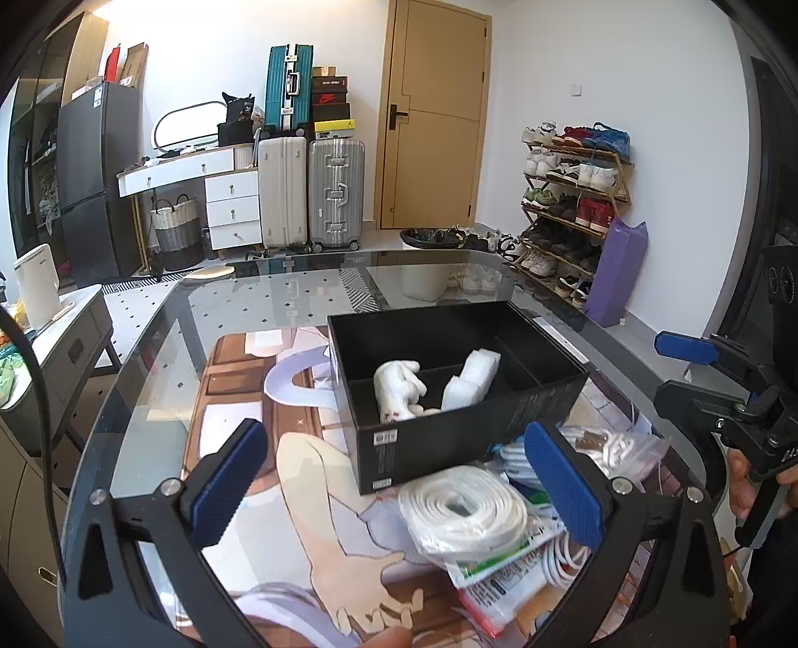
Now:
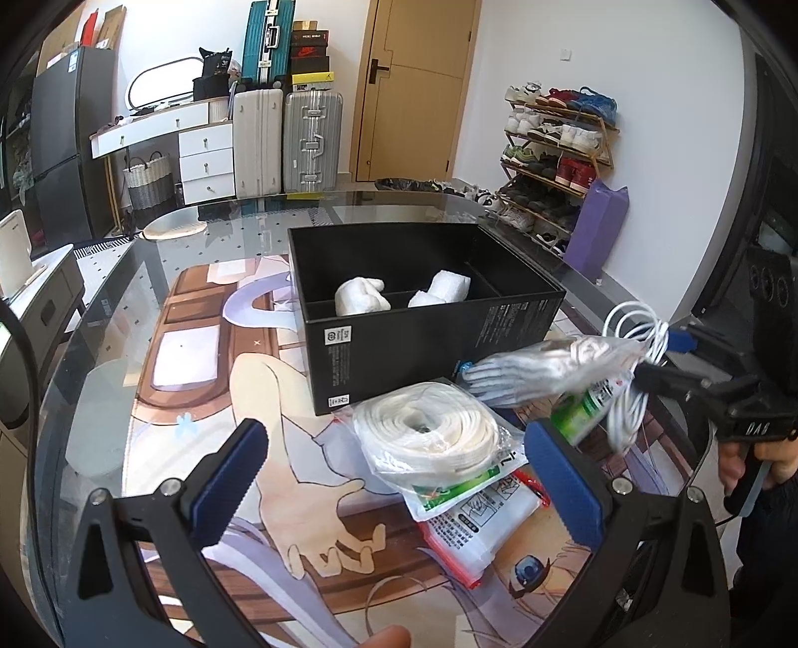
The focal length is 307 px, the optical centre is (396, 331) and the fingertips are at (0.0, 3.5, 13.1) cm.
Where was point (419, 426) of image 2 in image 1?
[457, 506]
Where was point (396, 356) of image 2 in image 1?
[435, 447]
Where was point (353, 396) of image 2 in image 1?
[395, 479]
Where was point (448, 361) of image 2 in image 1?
[480, 443]
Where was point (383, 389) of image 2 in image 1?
[423, 471]
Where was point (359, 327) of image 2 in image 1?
[404, 429]
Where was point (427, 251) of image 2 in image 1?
[458, 329]
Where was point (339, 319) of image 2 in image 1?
[387, 425]
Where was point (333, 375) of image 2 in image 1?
[379, 465]
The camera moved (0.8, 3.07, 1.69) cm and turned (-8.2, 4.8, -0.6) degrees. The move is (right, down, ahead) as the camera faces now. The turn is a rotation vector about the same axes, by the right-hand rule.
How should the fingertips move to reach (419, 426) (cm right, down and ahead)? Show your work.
In image 1: (457, 506)
Lens distortion: too large to triangulate
Depth ≈ 15.1 cm
Right of the camera = (x - centre x) * depth / focal length = (419 - 396) * 15.1 / 307 = 1.1 cm
Down from the camera = (y - centre y) * depth / focal length = (426 - 331) * 15.1 / 307 = 4.7 cm
From the fingertips = (right, down, depth) - fingertips = (1.1, 4.7, 15.1) - (0.0, 3.5, 13.1) = (1.1, 1.2, 2.0) cm
Is that point where the fingertips would close? no
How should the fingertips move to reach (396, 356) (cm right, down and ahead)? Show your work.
In image 1: (435, 447)
Lens distortion: too large to triangulate
Depth ≈ 16.7 cm
Right of the camera = (x - centre x) * depth / focal length = (396 - 396) * 16.7 / 307 = 0.0 cm
Down from the camera = (y - centre y) * depth / focal length = (356 - 331) * 16.7 / 307 = 1.4 cm
From the fingertips = (right, down, depth) - fingertips = (0.0, 1.4, 16.7) - (0.0, 3.5, 13.1) = (0.0, -2.1, 3.6) cm
Is that point where the fingertips would close? no
